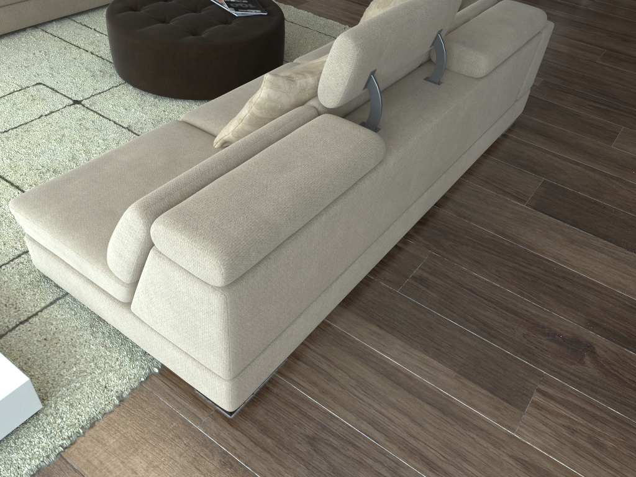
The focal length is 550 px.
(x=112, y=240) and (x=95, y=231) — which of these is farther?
(x=95, y=231)

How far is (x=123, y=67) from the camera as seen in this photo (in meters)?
3.14

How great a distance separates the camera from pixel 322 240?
1.64 metres

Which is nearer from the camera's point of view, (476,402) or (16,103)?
(476,402)

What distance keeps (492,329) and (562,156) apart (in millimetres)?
1438

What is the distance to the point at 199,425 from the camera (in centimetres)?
170

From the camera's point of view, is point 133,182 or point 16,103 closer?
point 133,182

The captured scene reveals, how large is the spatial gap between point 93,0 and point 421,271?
320 centimetres

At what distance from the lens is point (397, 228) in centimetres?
221

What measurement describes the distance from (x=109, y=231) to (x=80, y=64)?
6.82 feet

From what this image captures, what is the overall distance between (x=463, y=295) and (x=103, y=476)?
142cm

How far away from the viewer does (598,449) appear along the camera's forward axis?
1.74 meters

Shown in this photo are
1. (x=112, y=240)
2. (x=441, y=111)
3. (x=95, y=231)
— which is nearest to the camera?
(x=112, y=240)

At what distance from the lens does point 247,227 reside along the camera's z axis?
135 centimetres

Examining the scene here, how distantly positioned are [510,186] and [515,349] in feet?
3.47

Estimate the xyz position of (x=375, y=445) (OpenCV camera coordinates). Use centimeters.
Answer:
(18, 64, 169)

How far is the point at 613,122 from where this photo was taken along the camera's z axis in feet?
11.1

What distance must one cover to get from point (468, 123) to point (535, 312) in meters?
0.85

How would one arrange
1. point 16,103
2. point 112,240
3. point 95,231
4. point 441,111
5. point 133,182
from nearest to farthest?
1. point 112,240
2. point 95,231
3. point 133,182
4. point 441,111
5. point 16,103

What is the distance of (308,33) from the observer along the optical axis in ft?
13.2

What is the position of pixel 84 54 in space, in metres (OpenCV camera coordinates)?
(-1.47, -1.15, 3.47)

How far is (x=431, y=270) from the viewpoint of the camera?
2.29 m

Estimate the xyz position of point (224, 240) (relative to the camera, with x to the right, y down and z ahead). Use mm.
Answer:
(-222, 4, 1305)
